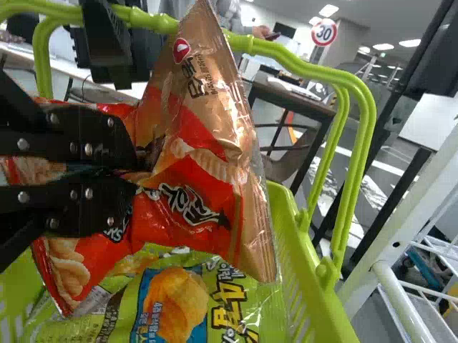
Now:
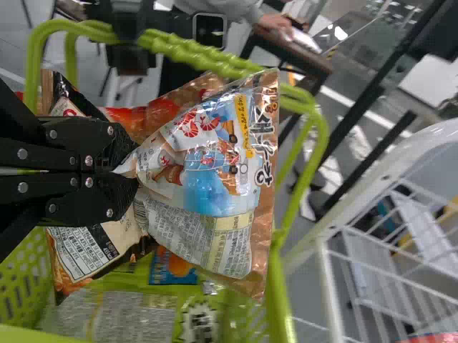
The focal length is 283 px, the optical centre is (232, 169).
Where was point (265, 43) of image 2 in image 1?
[265, 95]
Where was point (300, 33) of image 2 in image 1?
[297, 87]
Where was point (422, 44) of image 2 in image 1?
[418, 84]
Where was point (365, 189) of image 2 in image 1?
[436, 178]
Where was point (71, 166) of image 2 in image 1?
on the gripper
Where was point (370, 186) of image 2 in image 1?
[443, 173]
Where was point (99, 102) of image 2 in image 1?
hidden
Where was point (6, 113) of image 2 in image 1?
on the gripper
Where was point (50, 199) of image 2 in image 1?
on the gripper
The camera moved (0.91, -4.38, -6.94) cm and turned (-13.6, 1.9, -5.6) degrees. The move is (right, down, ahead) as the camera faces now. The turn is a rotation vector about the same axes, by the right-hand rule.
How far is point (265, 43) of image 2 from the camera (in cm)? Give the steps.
Same point in image 1: (265, 95)
Lens distortion: small
Without the rotation = (265, 95) rotated by (13.6, -1.9, 5.6) degrees = (269, 21)
Parallax in y = 21 - 43 = -22 px
Pixels from centre = 21 - 169 = -148 px
Depth = (focal length × move down - pixels from centre × move ahead) / parallax = (283 × (-4.38) - (-148) × (-6.94)) / (-22) = (-1239.54 - 1027.12) / (-22) = -2266.66 / (-22) = 103.0 cm
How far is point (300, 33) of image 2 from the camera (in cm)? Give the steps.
Same point in image 1: (297, 87)
Lens distortion: small
Without the rotation = (297, 87) rotated by (13.6, -1.9, 5.6) degrees = (305, 16)
Parallax in y = 16 - 33 = -17 px
Pixels from centre = 16 - 169 = -153 px
Depth = (focal length × move down - pixels from centre × move ahead) / parallax = (283 × (-4.38) - (-153) × (-6.94)) / (-17) = (-1239.54 - 1061.82) / (-17) = -2301.36 / (-17) = 135.4 cm
